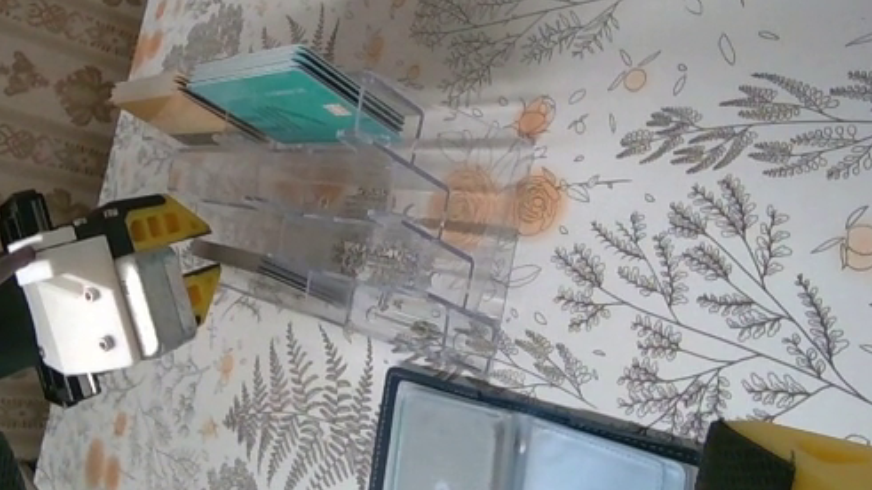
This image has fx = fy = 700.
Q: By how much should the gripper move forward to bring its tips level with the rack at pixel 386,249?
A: Roughly 24.5 centimeters ahead of the tips.
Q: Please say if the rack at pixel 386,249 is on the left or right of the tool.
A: Right, judging by the image.
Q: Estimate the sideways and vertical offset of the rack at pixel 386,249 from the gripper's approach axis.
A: Move the gripper 1.8 centimeters right and 10.7 centimeters down.
